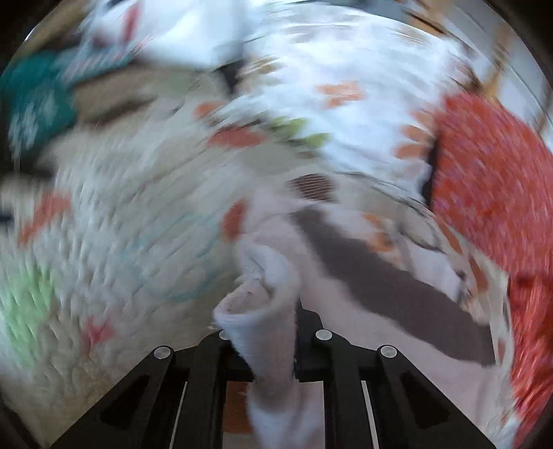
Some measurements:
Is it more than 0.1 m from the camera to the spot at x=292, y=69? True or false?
true

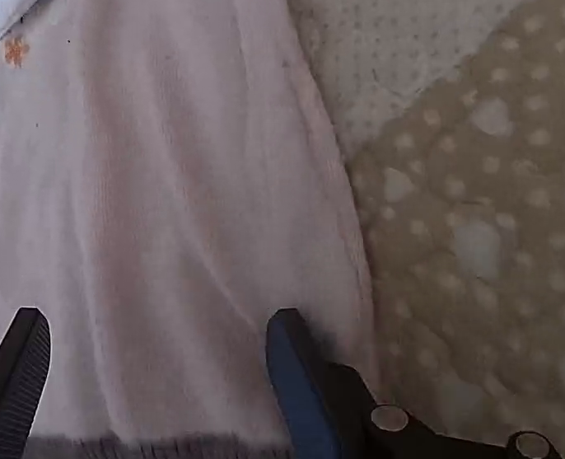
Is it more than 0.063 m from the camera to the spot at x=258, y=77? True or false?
true

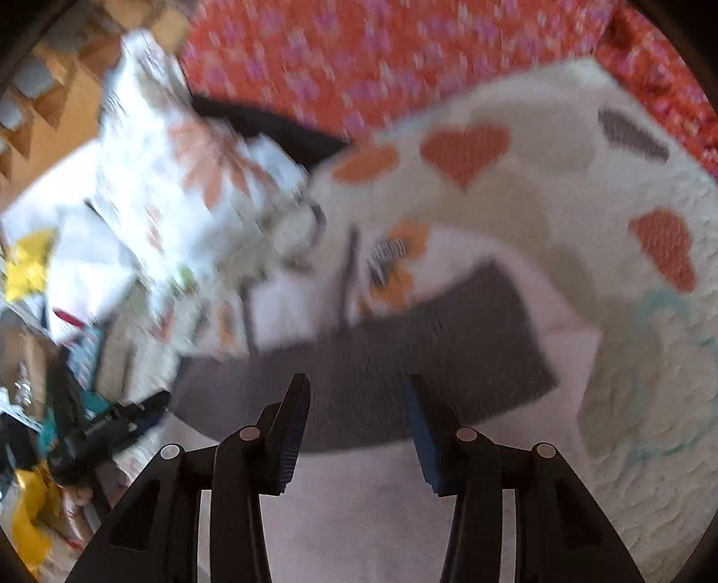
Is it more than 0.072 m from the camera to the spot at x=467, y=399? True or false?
true

